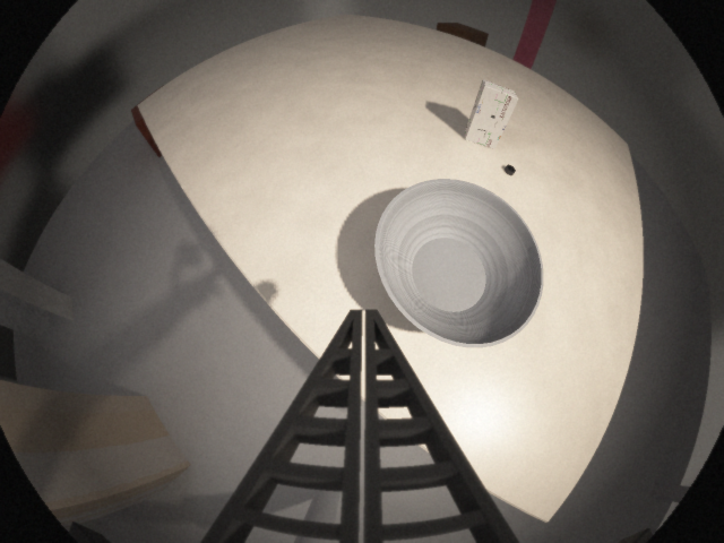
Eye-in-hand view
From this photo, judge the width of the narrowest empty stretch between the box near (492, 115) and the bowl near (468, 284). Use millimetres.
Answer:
132
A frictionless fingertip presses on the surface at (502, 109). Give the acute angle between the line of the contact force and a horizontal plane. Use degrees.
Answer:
0
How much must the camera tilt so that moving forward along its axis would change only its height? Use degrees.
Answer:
22
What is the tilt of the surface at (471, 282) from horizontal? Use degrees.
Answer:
0
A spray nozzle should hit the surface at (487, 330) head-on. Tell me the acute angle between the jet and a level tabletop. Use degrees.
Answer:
34
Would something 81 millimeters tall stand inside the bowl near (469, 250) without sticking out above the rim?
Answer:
No.
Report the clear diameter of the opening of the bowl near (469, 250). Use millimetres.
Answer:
128
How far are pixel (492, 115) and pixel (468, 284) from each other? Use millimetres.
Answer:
210
